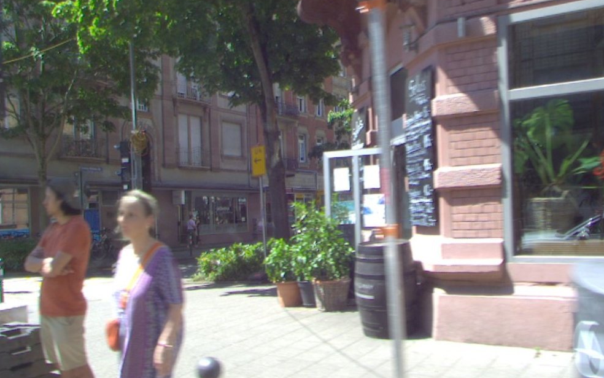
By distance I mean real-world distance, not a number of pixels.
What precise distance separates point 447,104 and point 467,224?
3.81 ft

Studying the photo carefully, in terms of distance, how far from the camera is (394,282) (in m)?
6.20

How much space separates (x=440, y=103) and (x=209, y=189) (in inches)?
1154

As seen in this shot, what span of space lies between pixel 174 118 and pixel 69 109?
10353 millimetres

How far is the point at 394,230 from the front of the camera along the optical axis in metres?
8.43

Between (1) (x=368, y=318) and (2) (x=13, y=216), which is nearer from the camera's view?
(1) (x=368, y=318)

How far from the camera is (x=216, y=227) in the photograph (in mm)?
36369

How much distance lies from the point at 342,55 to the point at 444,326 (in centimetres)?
399

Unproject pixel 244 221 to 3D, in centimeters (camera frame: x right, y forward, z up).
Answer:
(-409, 4333, -228)

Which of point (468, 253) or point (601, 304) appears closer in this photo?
point (601, 304)

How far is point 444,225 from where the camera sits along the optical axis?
609 cm

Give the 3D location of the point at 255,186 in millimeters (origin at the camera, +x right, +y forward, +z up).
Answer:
(-3000, 39024, 121)

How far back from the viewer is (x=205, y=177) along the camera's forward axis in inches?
1388

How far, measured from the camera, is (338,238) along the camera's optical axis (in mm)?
8408

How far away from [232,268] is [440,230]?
929 cm

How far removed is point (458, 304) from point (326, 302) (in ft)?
8.26

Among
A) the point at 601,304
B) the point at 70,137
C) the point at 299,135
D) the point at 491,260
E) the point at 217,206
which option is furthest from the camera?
the point at 299,135

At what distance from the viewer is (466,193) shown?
235 inches

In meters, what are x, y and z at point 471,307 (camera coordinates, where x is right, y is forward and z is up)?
(1.66, 5.80, -1.12)

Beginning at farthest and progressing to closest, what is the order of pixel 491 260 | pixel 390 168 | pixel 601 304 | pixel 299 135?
pixel 299 135, pixel 390 168, pixel 491 260, pixel 601 304

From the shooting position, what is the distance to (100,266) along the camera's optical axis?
3332 millimetres

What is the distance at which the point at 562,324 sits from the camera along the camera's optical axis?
5489mm

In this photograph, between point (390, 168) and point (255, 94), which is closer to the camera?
point (390, 168)
